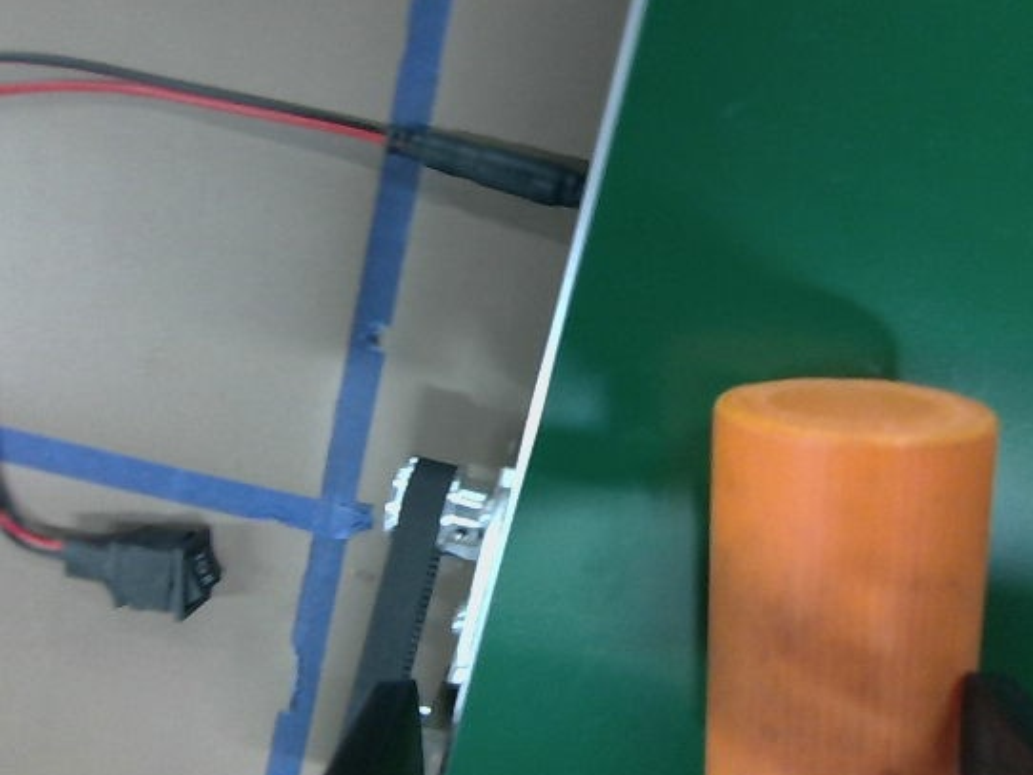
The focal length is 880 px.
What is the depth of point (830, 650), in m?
0.139
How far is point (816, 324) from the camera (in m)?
0.161
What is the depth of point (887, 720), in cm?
13.9
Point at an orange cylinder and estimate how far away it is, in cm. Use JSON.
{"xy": [849, 482], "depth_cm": 13.4}
